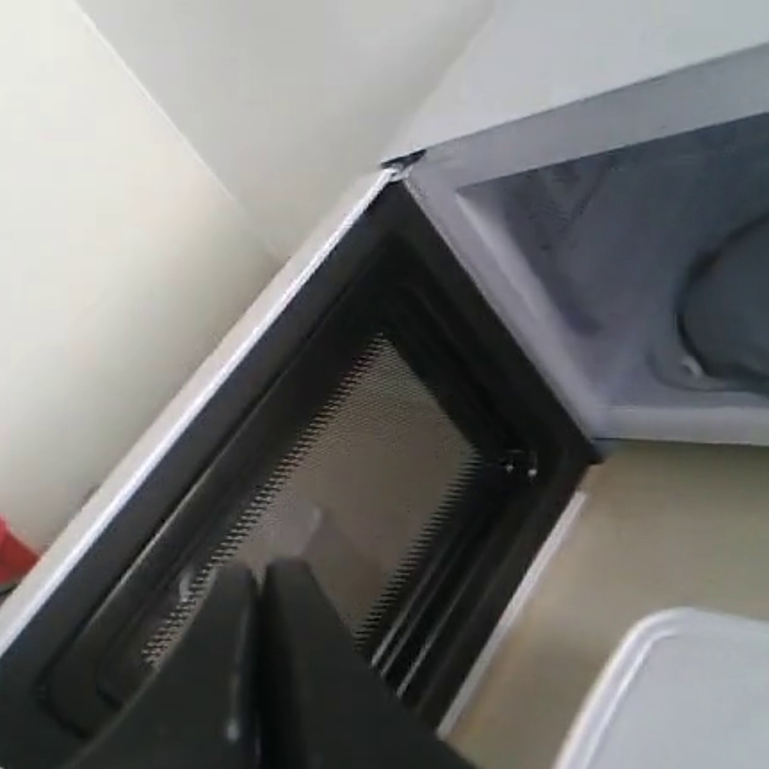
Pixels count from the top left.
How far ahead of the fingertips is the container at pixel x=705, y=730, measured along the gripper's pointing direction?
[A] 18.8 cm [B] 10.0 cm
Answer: A
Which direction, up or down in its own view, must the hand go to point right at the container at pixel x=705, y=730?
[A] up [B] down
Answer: B
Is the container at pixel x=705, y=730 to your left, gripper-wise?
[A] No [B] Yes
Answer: A
